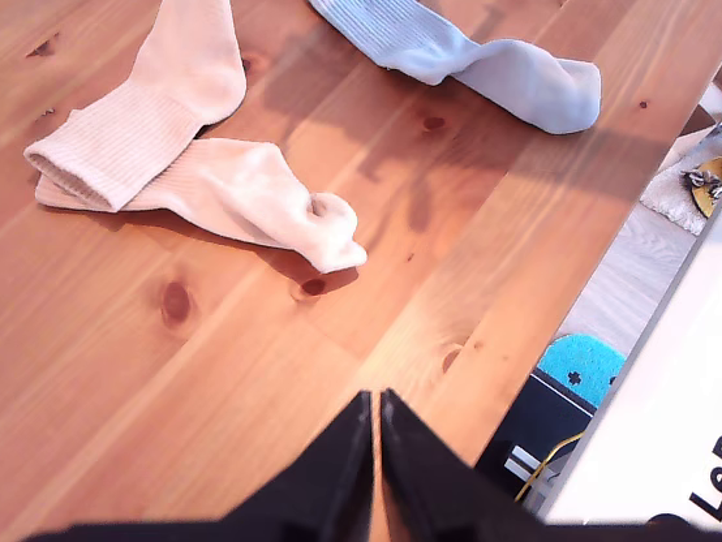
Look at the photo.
depth reading for the beige socks at <180, 143> (cm): 39.4
range to the surface at <347, 63> (cm): 44.9
distance from camera to the surface at <175, 353> (cm): 34.9
larger camera distance the surface at <675, 296> or the surface at <134, 24>: surface at <134, 24>
